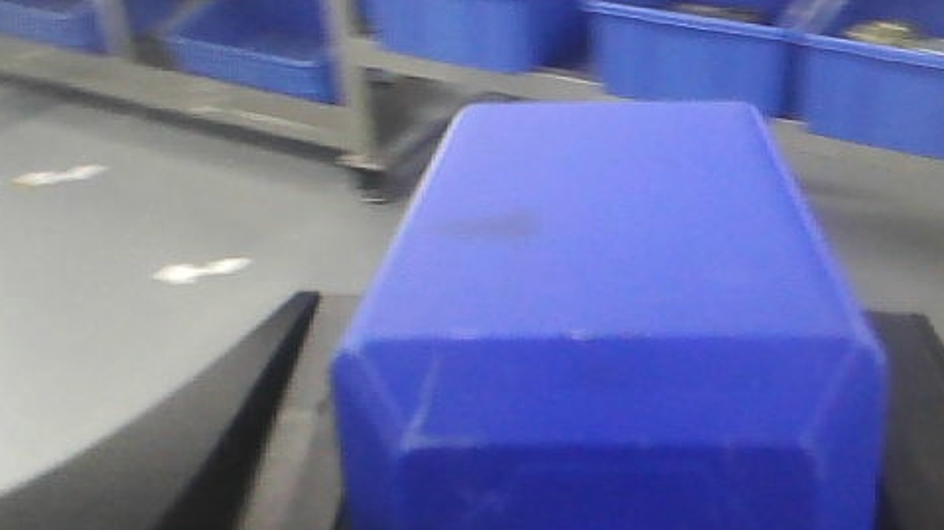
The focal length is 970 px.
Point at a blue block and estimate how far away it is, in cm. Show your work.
Pixel: (609, 371)
Endpoints: (336, 389), (883, 389)
Size in pixels = 883 − 336 = 547 px
True size ≈ 4.5 cm
Depth = focal length × true size / size in pixels = 970 × 4.5 / 547 = 8.0 cm
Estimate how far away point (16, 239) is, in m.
2.142
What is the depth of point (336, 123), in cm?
218.3
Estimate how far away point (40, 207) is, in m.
2.245
